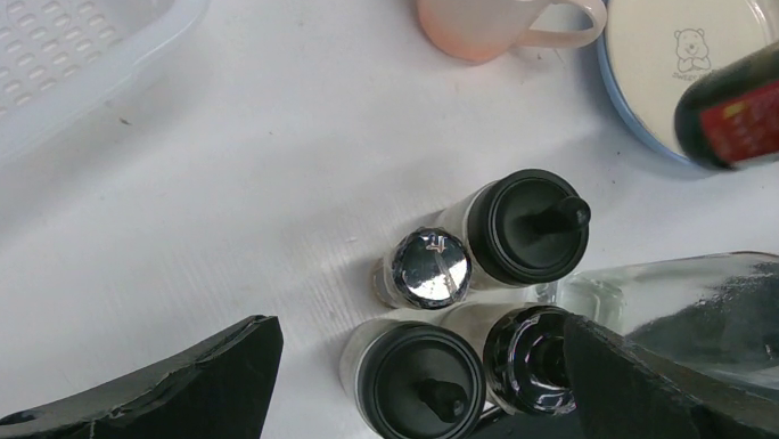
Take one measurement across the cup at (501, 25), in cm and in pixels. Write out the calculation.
True size: about 12.6 cm
Edges: (421, 25), (605, 25)
Size in the image = 605 - 421 = 184 px
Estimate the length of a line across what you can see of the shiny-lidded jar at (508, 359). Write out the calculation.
True size: about 5.7 cm
Edges: (508, 305), (508, 412)
Size in the image = 412 - 305 = 107 px
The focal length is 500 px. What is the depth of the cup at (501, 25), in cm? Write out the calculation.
Depth = focal length * true size / size in the image = 500 * 12.6 / 184 = 34.2 cm
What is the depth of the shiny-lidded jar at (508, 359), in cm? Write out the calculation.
Depth = focal length * true size / size in the image = 500 * 5.7 / 107 = 26.6 cm
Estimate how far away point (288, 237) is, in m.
0.333
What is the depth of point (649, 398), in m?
0.092
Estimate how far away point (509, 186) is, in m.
0.256
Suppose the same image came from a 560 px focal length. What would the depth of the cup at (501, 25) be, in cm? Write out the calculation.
Depth = focal length * true size / size in the image = 560 * 12.6 / 184 = 38.3 cm
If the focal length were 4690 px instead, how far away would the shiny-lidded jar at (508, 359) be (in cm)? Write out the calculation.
Depth = focal length * true size / size in the image = 4690 * 5.7 / 107 = 249.8 cm
